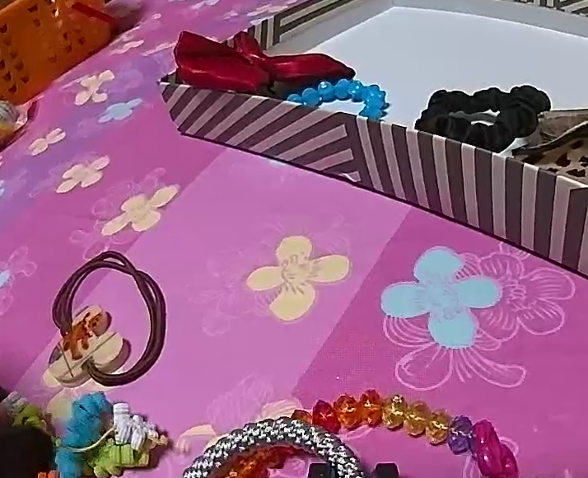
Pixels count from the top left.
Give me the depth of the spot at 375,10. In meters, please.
0.384
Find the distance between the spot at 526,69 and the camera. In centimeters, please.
26.7
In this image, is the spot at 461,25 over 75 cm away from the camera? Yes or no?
no
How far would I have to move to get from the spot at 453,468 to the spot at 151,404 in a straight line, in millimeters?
100
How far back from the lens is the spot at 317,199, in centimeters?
21.6
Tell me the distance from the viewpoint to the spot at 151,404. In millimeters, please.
159
